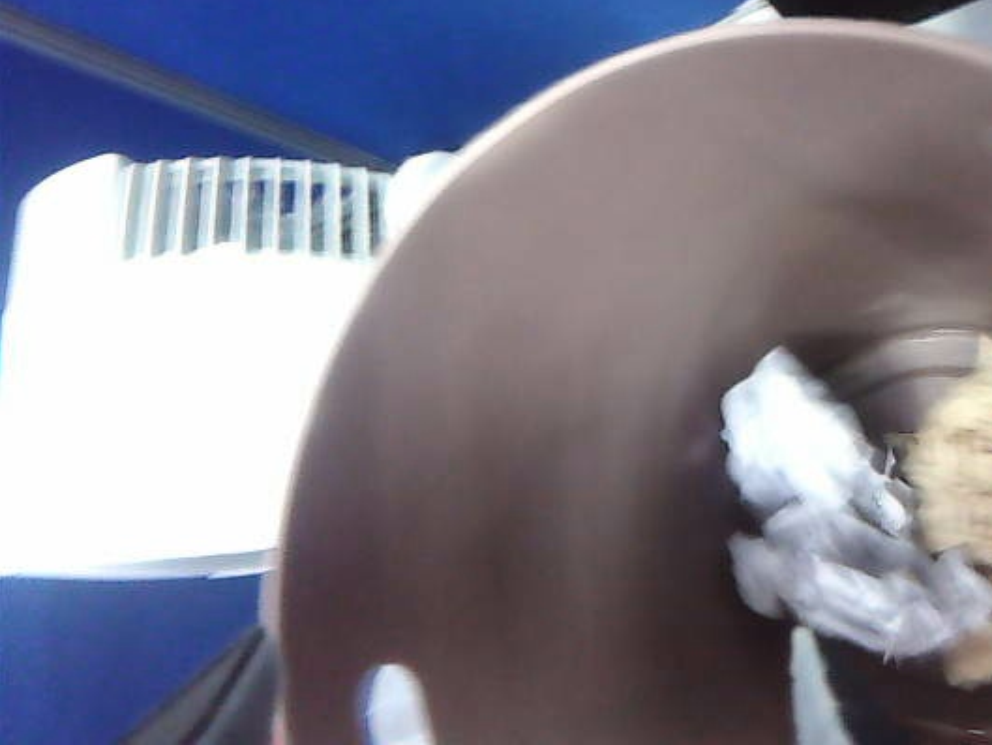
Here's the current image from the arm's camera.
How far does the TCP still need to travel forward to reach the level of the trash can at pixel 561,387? 15.2 cm
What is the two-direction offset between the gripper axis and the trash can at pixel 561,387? 0.9 cm left, then 7.3 cm down
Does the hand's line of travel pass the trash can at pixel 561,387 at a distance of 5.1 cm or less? no
